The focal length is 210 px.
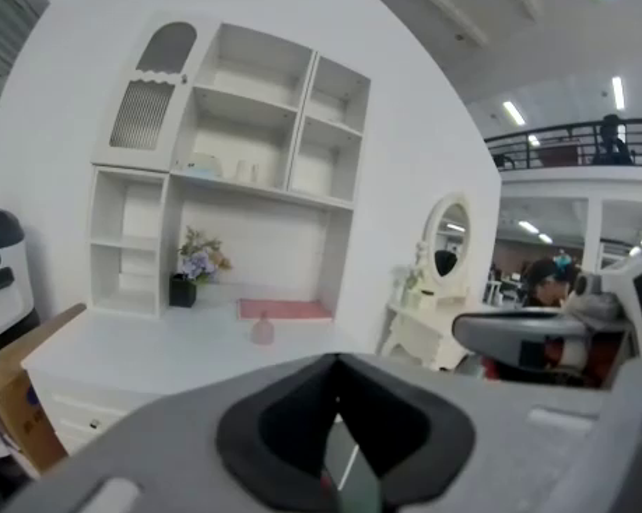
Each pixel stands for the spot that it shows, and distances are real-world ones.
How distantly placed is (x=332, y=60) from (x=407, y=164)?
827 millimetres

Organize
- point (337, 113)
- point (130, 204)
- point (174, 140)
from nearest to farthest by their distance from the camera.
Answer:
1. point (174, 140)
2. point (130, 204)
3. point (337, 113)

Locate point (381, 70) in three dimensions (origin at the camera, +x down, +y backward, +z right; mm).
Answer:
(-1255, -1110, 403)

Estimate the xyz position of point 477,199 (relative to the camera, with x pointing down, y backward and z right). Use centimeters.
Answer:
(-54.6, -171.5, 150.7)

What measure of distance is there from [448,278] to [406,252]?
54.4 centimetres

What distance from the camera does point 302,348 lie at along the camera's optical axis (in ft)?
2.547

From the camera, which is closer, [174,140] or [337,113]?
[174,140]

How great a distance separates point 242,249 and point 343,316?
762mm

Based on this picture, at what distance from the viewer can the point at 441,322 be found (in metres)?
1.225

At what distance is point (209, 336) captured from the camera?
2.379ft

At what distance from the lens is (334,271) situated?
1073 mm

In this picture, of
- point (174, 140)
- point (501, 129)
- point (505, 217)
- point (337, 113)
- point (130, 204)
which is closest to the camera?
point (174, 140)

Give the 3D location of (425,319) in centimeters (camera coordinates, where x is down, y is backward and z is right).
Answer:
(40.6, -124.3, 66.9)

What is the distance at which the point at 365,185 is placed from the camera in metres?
1.224

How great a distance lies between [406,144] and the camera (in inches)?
50.65

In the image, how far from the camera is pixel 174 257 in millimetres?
893

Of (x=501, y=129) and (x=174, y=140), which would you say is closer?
(x=174, y=140)

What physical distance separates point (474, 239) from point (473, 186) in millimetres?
502

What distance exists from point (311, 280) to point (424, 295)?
815 millimetres

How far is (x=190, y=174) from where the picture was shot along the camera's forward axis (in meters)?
0.691

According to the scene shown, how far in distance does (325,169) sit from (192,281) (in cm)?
88.2

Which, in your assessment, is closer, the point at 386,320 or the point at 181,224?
the point at 181,224

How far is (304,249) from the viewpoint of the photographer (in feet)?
3.908
